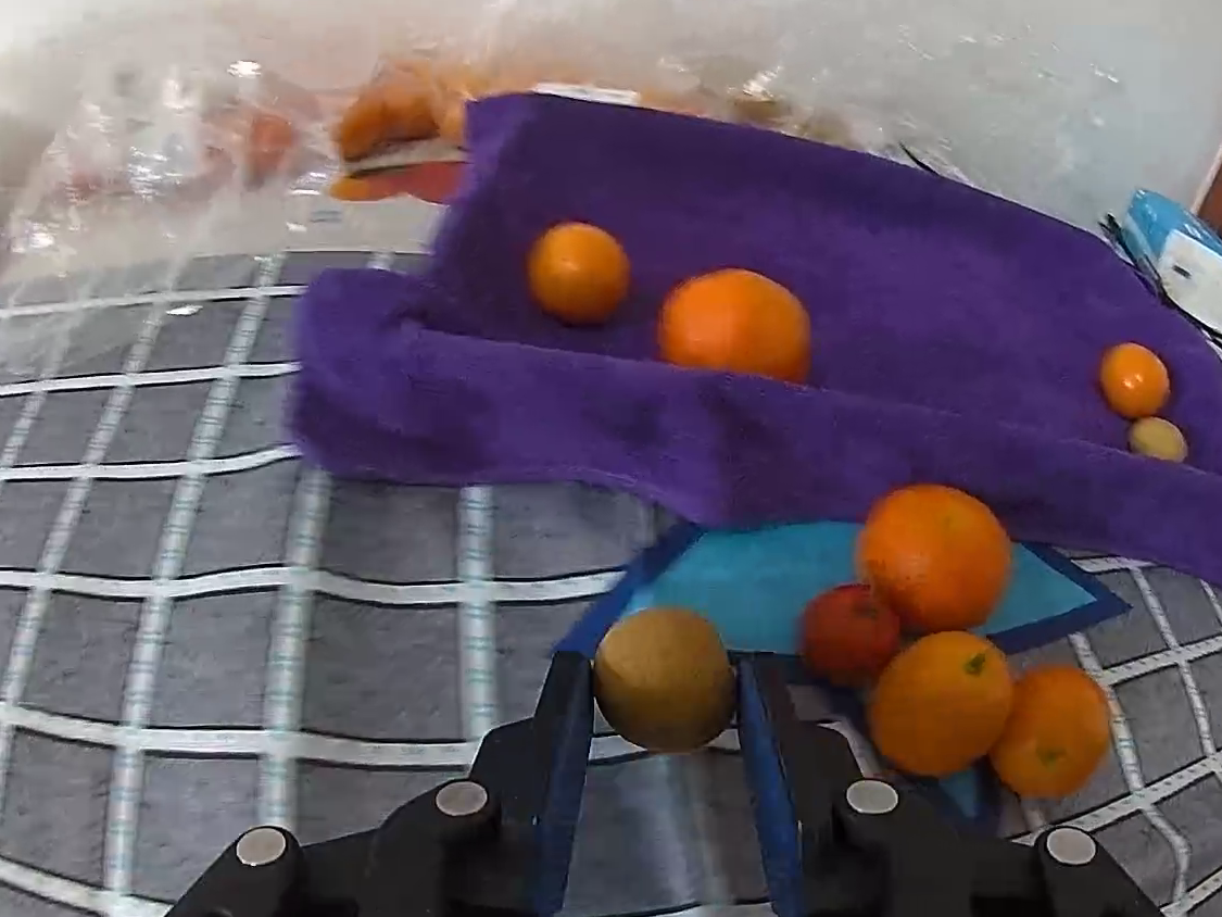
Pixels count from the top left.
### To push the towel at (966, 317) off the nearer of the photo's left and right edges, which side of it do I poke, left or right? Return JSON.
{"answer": "left"}

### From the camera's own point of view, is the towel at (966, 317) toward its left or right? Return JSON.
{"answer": "right"}

